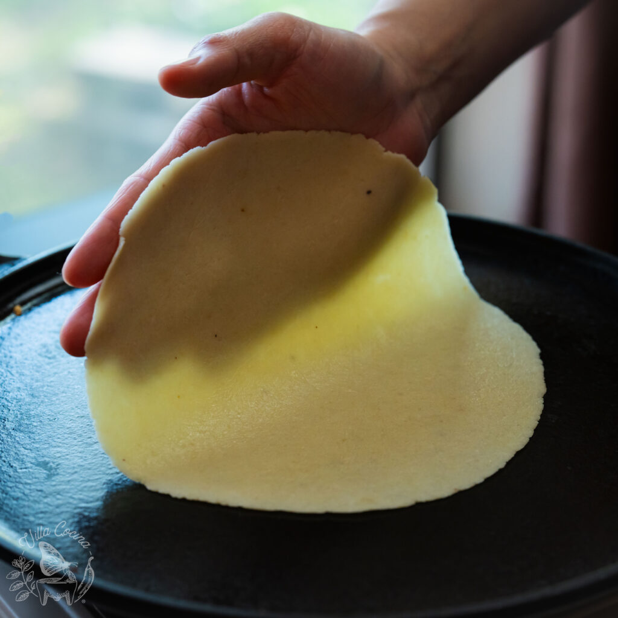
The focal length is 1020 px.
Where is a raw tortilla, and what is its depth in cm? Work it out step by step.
Pixel: (302, 335)
Opposite edges: (107, 274), (540, 410)
Apparent span = √((540 − 107)² + (410 − 274)²) = 454 px
Real span ≈ 15.0 cm
Depth = focal length × real span ÷ apparent span = 1020 × 15.0 ÷ 454 = 33.7 cm
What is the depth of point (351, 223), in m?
0.364
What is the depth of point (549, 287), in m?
0.416
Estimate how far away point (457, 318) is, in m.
0.384
